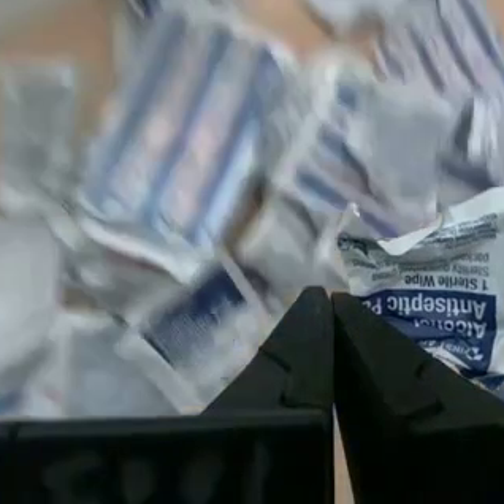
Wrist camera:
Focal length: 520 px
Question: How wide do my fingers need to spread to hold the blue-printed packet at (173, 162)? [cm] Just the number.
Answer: 5.9

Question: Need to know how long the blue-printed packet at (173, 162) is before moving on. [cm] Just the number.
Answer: 9.8

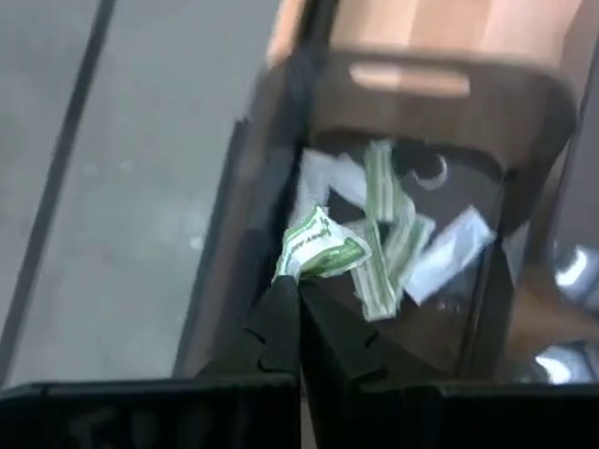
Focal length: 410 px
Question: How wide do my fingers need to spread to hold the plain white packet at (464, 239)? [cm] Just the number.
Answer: 2.3

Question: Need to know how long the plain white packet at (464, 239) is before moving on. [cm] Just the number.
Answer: 5.9

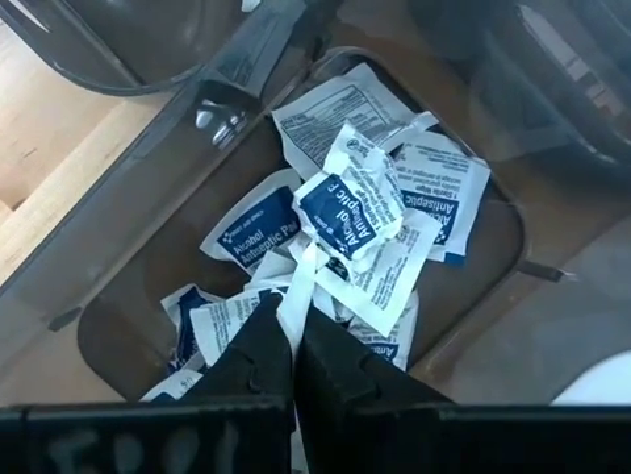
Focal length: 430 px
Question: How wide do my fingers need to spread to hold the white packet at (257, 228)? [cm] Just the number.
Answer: 2.6

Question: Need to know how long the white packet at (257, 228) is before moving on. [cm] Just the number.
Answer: 4.2

